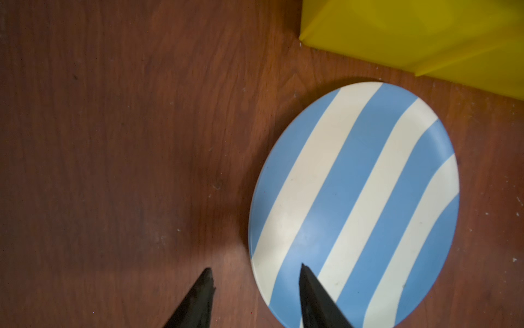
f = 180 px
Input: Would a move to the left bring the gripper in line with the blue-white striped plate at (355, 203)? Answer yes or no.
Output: No.
